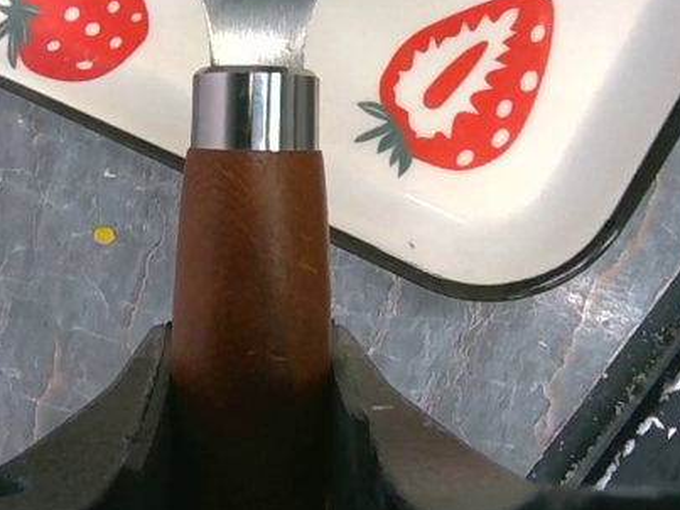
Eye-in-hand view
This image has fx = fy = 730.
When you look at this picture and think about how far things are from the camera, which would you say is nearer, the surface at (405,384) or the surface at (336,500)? surface at (336,500)
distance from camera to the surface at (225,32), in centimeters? 10.5
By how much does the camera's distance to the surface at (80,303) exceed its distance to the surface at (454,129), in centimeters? 5.1
